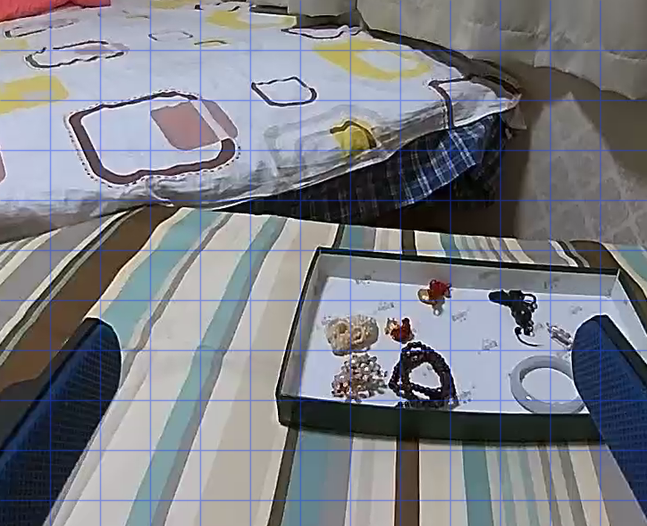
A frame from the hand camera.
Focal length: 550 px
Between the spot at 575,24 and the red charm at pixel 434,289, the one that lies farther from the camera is the spot at 575,24.
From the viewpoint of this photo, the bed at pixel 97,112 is 84.4 centimeters away.
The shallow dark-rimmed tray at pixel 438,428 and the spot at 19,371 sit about 35.9 centimeters from each other.
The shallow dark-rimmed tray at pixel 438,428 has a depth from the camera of 40.0 centimeters.
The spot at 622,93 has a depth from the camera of 89.2 centimeters.
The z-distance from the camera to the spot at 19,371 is 43.7 centimeters.
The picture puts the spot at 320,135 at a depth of 93.7 centimeters.
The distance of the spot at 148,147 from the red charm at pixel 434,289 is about 49.5 centimeters.
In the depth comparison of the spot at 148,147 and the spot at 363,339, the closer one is the spot at 363,339.
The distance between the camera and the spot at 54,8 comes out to 184.9 centimeters.
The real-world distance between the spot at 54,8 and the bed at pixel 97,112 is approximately 143.6 centimeters.
